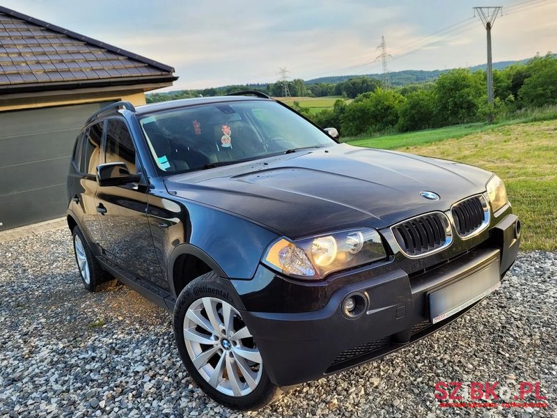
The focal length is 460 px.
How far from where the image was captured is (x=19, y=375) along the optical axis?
3.44 m

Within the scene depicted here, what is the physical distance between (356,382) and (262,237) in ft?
3.88

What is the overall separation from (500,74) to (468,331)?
221 feet

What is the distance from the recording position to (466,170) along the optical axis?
3074 mm

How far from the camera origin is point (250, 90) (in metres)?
4.88

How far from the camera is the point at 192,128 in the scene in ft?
11.8

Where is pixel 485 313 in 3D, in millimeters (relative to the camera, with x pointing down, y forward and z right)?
(781, 3418, 1553)

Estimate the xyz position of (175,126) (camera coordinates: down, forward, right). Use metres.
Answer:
(-0.65, 3.57, -0.80)

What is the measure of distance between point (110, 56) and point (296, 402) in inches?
400

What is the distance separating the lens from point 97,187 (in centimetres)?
411

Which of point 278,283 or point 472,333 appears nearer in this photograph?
point 278,283

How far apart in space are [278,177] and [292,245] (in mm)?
830

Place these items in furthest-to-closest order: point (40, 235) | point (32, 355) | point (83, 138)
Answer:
1. point (40, 235)
2. point (83, 138)
3. point (32, 355)

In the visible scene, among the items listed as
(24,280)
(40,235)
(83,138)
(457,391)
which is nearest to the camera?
(457,391)

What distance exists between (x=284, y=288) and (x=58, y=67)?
9471 mm

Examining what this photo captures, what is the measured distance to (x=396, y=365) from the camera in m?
2.86

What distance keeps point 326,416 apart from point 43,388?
204cm

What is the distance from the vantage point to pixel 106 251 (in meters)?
4.18

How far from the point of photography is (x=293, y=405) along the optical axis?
262 cm

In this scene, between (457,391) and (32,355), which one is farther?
(32,355)

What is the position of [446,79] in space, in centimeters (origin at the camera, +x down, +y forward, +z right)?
(-1696, 5984, 2208)

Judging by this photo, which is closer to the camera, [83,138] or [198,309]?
[198,309]

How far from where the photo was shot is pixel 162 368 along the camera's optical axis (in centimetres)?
321
